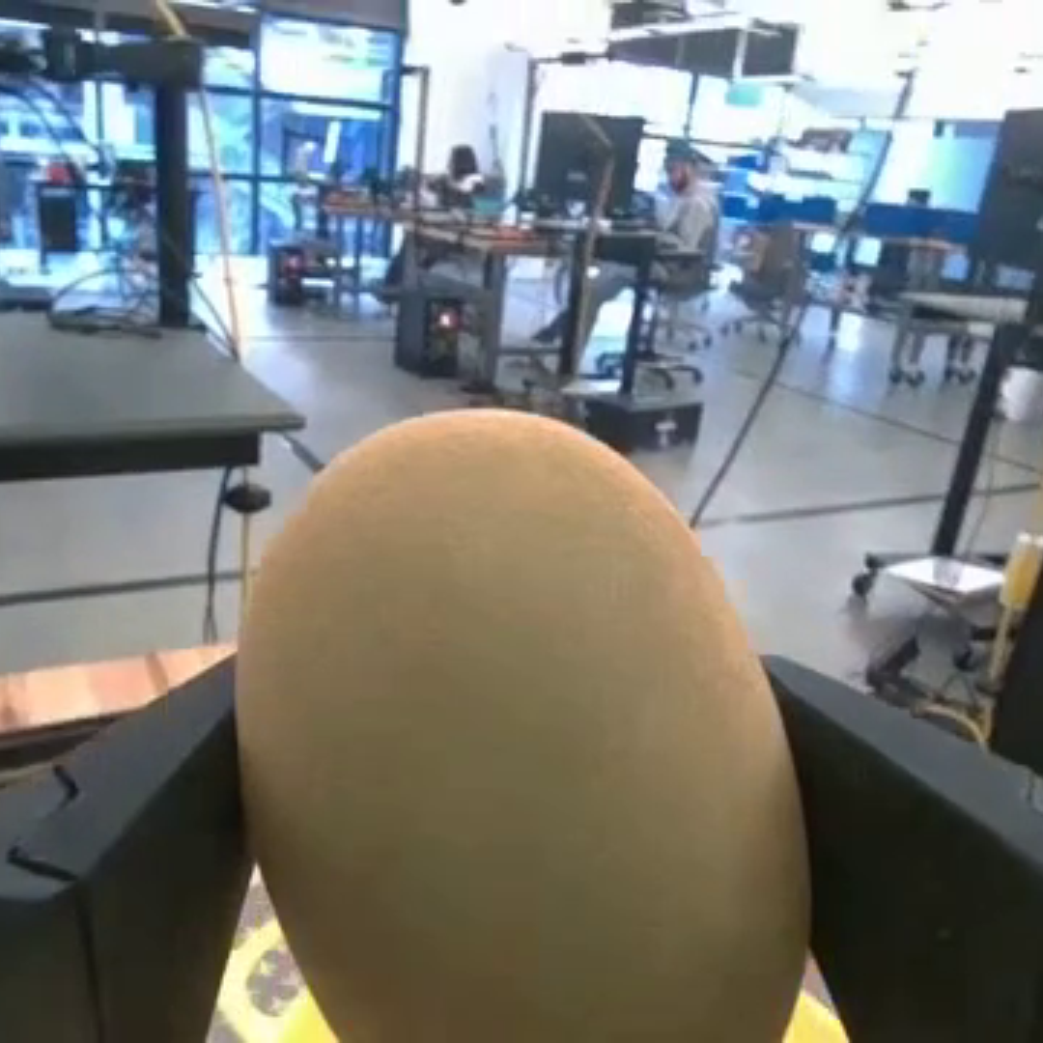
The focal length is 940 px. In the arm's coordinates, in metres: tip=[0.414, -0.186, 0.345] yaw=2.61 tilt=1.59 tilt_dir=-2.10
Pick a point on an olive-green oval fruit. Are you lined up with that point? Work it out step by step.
Olive-green oval fruit: pixel (520, 696)
Going straight down, the gripper lands at: (528, 686)
Offset right in the picture ≈ -0.005 m
Offset up in the picture ≈ -0.026 m
Picture right, in the arm's axes = (cos(yaw), sin(yaw)) = (cos(2.61), sin(2.61)) = (-0.862, 0.507)
Picture up, in the arm's axes = (-sin(yaw), cos(yaw)) = (-0.507, -0.862)
Move = offset right · picture right + offset up · picture up = -0.005 · (-0.862, 0.507) + (-0.026) · (-0.507, -0.862) = (0.017, 0.020) m
New position = tip + move = (0.414, -0.186) + (0.017, 0.020) = (0.431, -0.166) m
Length of the move = √(0.017² + 0.020²) = 0.026 m
Lined up (within 0.02 m)? 0.026 ≥ 0.02, so no
